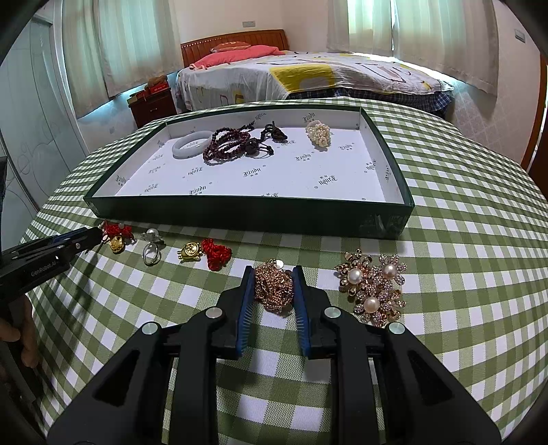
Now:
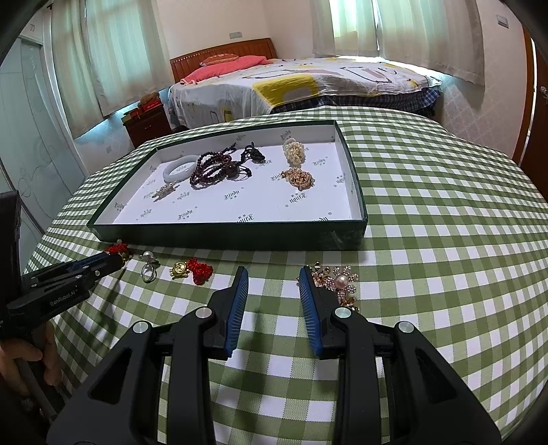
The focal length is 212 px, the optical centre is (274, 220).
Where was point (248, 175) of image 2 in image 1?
[270, 154]
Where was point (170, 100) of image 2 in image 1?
[178, 84]
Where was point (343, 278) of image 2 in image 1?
[391, 267]
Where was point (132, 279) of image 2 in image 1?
[131, 261]
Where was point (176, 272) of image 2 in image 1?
[186, 254]
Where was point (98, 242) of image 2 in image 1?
[94, 218]
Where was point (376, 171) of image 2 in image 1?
[404, 162]
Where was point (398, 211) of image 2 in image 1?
[430, 204]
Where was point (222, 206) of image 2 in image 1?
[241, 183]
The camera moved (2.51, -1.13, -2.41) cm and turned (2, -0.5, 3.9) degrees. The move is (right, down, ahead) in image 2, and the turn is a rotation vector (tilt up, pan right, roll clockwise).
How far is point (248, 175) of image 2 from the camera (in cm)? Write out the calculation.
Match in image 1: (270, 154)
Lens distortion: small
Corrected for the turn = (270, 154) rotated by (-2, 0.5, -3.9) degrees = (268, 162)
Shift in x = 268 - 248 = 20 px
Pixels from centre = 268 - 274 = -6 px
Depth = (focal length · move right - pixels from centre · move ahead) / shift = (212 · 2.51 - (-6) · (-2.41)) / 20 = (532.12 - 14.46) / 20 = 517.66 / 20 = 25.9 cm
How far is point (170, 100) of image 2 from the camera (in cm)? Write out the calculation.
Match in image 1: (178, 84)
Lens distortion: too large to triangulate
Depth ≈ 178.1 cm
